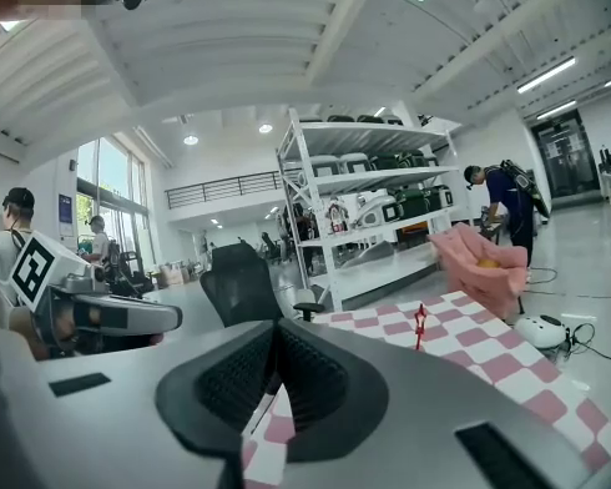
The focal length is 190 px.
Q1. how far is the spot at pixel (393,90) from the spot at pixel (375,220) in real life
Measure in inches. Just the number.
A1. 86.9

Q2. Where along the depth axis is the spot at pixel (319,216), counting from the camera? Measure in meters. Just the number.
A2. 1.191

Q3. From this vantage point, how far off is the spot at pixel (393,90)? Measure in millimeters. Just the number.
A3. 2141

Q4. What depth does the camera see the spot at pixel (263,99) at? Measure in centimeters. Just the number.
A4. 167.5

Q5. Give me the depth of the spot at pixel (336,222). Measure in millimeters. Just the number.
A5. 1306

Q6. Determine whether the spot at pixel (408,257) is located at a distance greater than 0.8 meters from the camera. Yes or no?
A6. Yes.

